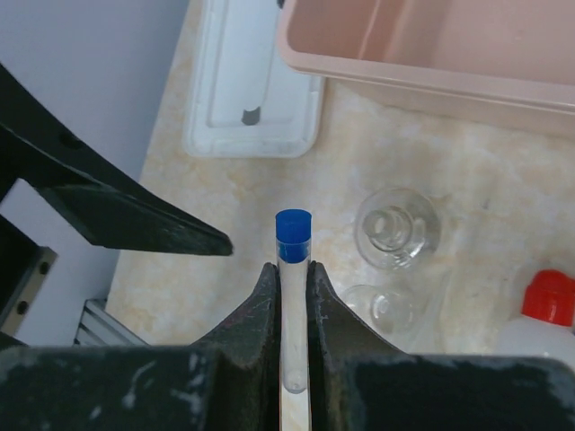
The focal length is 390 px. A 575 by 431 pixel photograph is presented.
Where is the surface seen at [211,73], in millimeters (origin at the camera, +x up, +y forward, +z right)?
(200, 553, -106)

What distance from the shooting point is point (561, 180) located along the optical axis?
0.306 metres

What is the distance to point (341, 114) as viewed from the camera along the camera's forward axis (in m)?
0.432

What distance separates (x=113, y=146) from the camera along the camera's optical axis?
636mm

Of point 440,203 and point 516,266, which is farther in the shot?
point 440,203

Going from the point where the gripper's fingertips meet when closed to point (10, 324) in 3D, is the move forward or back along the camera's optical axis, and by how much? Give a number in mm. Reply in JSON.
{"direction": "forward", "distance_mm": 22}

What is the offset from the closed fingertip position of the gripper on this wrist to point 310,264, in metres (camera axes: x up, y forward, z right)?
(0.004, -0.011, 0.004)

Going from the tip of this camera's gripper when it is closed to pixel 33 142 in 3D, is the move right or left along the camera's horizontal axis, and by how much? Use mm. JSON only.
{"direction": "left", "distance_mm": 98}

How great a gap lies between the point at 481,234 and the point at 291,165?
8.80 inches

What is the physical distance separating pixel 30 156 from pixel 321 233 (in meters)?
0.312

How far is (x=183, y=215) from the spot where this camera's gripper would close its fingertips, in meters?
0.060

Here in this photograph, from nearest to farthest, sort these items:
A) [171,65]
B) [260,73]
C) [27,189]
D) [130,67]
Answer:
1. [260,73]
2. [27,189]
3. [130,67]
4. [171,65]

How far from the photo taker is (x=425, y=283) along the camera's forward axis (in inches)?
14.13

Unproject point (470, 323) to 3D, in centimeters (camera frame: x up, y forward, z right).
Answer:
(-9.6, 33.3, 16.2)

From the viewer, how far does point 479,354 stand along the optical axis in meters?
0.325

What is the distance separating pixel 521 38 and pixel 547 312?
0.239 meters

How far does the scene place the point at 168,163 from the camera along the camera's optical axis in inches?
23.38

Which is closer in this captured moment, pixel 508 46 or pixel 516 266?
pixel 516 266

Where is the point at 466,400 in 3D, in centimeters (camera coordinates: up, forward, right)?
(-1.5, 3.1, 1.5)

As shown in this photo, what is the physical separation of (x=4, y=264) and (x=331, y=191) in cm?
31.1

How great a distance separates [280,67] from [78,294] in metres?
0.493

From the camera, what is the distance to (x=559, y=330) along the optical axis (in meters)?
0.262

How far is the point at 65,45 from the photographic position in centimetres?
54.7

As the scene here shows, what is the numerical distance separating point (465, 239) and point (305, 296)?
0.917 ft

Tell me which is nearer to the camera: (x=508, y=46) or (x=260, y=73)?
(x=508, y=46)

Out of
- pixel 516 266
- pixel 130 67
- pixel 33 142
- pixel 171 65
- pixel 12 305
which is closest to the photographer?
pixel 33 142

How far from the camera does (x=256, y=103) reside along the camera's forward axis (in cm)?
50.1
